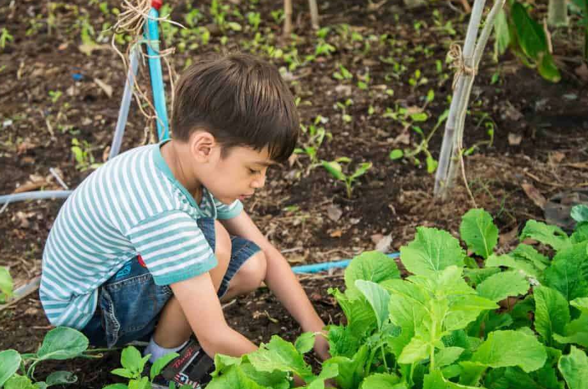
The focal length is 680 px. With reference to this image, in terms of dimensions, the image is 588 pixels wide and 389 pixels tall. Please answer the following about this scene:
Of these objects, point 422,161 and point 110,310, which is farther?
point 422,161

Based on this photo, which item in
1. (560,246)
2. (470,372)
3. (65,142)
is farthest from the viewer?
(65,142)

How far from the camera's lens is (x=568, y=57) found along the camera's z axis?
3.17m

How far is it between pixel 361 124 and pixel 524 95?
728mm

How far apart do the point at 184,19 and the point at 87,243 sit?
2238 mm

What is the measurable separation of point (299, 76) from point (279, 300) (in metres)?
1.47

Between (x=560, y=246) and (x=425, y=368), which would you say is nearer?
(x=425, y=368)

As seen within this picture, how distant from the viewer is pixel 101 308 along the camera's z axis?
1923 millimetres

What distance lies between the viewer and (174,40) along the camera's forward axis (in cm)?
363

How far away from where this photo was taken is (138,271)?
1890 millimetres

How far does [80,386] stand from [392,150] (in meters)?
1.56

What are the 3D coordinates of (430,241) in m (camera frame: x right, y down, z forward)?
(0.35, 0.12, 1.73)

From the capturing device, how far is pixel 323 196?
8.90 ft

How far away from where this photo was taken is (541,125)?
2881 millimetres

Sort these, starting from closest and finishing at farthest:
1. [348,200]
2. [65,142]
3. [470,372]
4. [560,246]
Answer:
[470,372] → [560,246] → [348,200] → [65,142]

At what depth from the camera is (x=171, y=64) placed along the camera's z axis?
3.09 metres

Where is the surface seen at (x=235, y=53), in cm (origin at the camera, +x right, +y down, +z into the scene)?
(-16, -38, 181)

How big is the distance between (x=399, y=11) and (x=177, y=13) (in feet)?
4.10

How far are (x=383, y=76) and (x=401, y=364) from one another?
2.04 meters

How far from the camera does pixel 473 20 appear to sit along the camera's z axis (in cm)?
205

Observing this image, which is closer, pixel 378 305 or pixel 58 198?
pixel 378 305

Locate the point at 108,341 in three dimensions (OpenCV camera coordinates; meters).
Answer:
(-0.53, 0.42, 1.96)

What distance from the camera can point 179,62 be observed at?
11.4ft
